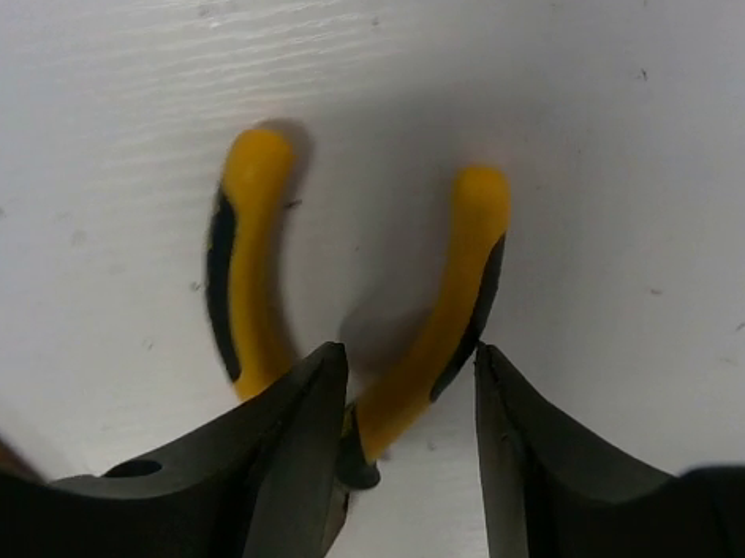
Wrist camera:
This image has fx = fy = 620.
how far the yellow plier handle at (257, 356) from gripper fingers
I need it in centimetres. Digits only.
3.5
